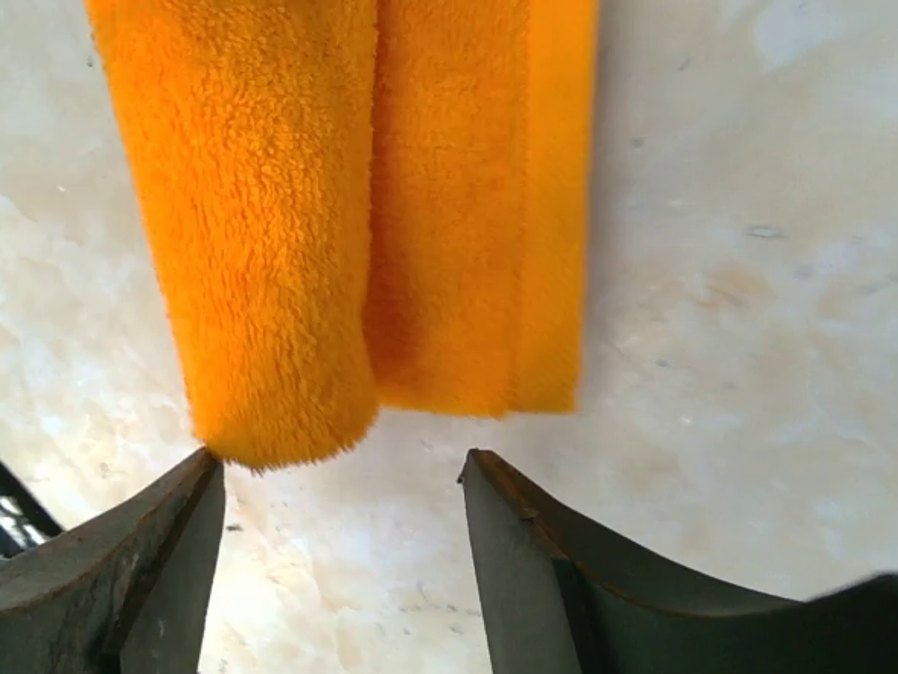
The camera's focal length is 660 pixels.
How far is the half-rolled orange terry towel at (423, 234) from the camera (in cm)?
13.9
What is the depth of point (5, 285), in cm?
19.7
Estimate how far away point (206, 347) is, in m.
0.131
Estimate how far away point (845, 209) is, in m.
0.142
